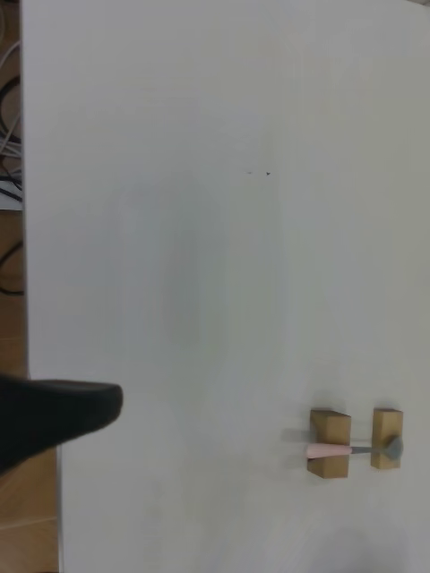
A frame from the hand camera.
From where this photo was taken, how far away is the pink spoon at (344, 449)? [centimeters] I'd say 54 cm.
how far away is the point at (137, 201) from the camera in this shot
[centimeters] Its depth is about 50 cm.
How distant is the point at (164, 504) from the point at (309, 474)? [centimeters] My estimate is 16 cm.
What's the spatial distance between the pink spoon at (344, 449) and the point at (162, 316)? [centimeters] Roughly 22 cm.
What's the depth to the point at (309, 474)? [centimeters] Maybe 58 cm.
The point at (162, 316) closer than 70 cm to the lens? Yes
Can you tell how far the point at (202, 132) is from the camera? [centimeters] Close to 53 cm.
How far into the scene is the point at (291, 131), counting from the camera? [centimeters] I'd estimate 57 cm.
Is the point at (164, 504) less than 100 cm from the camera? Yes
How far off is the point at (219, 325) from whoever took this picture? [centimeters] Approximately 53 cm.
